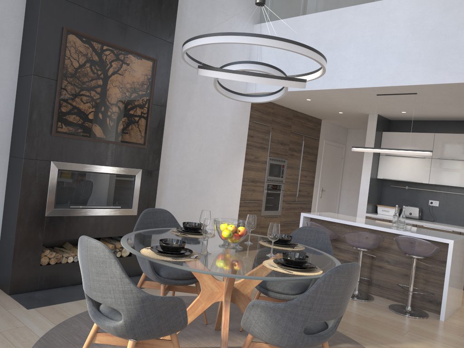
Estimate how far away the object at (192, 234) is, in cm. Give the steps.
Edges: (170, 231), (213, 237)
Physical size ~ 34.9 cm
Apparent size = sqrt((213 - 170)**2 + (237 - 231)**2) = 43 px
Focal length ~ 400 px
Depth = focal length * physical size / apparent size = 400 * 34.9 / 43 = 324.7 cm
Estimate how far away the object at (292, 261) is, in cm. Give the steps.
Edges: (273, 261), (315, 265)
Physical size ~ 25.2 cm
Apparent size = sqrt((315 - 273)**2 + (265 - 261)**2) = 42 px
Depth = focal length * physical size / apparent size = 400 * 25.2 / 42 = 240.0 cm
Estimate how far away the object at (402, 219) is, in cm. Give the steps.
Edges: (403, 205), (403, 230)
Physical size ~ 29.3 cm
Apparent size = 230 - 205 = 25 px
Depth = focal length * physical size / apparent size = 400 * 29.3 / 25 = 468.8 cm
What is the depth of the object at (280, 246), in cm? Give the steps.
Edges: (259, 243), (304, 248)
Physical size ~ 36.2 cm
Apparent size = sqrt((304 - 259)**2 + (248 - 243)**2) = 45 px
Depth = focal length * physical size / apparent size = 400 * 36.2 / 45 = 321.8 cm
